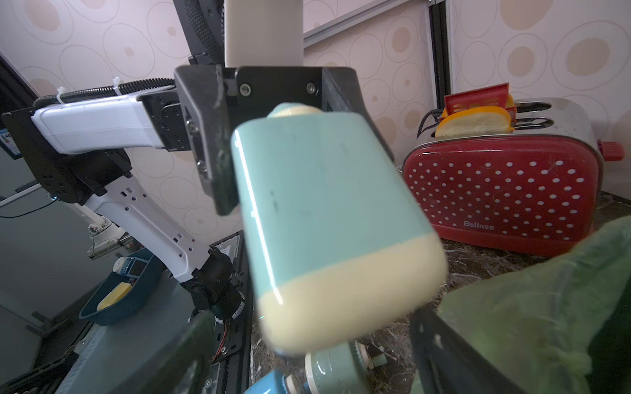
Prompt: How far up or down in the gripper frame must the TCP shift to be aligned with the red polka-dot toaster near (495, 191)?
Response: 2.3 inches down

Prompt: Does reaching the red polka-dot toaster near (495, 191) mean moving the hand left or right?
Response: Right

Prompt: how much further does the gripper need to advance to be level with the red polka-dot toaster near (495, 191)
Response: Approx. 9.7 inches

